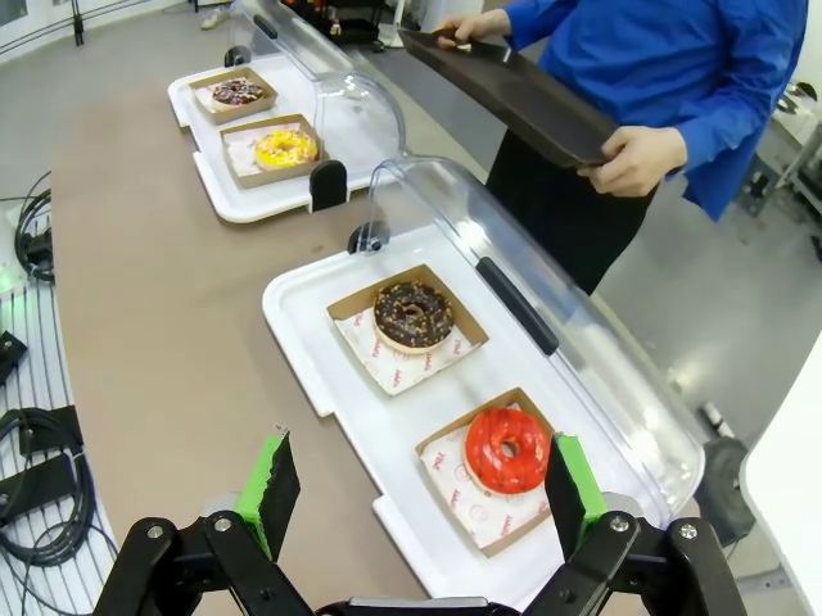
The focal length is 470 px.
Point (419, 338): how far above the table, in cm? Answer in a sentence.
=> Measured up from the table, point (419, 338) is at 4.3 centimetres.
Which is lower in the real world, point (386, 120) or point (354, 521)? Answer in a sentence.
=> Of point (386, 120) and point (354, 521), point (354, 521) is lower.
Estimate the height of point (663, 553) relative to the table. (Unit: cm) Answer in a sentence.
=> Relative to the table, the height of point (663, 553) is 37.8 centimetres.
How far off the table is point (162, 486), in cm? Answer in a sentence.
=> Measured up from the table, point (162, 486) is at 0.0 centimetres.
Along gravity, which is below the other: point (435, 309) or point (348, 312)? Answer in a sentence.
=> Of point (435, 309) and point (348, 312), point (348, 312) is lower.
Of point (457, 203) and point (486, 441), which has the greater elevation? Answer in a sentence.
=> The one that's higher is point (457, 203).
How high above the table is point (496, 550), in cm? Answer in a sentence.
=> Measured up from the table, point (496, 550) is at 2.7 centimetres.
